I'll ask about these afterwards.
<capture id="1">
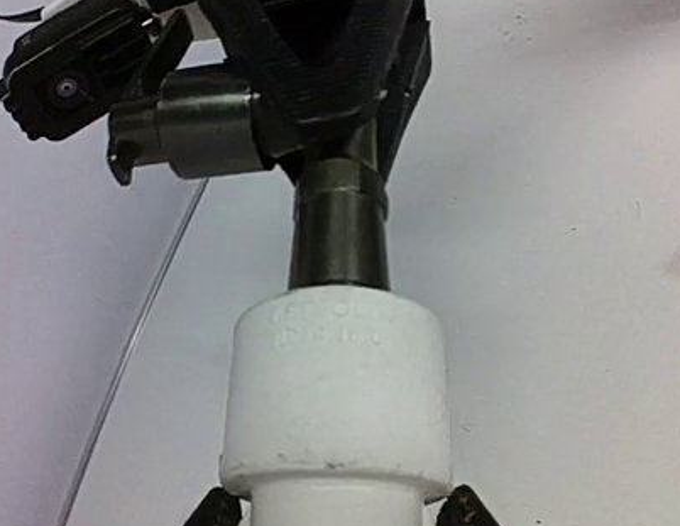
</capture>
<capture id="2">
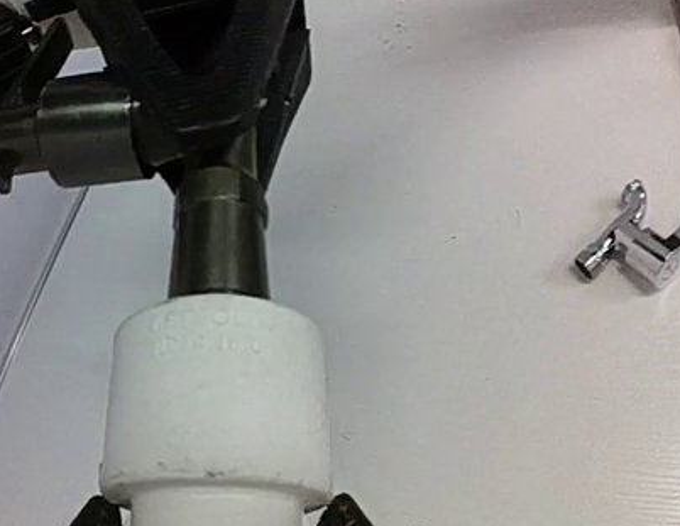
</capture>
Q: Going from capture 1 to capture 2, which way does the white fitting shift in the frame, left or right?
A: left
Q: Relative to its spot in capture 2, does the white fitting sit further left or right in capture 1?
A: right
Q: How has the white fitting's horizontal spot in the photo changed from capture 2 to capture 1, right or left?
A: right
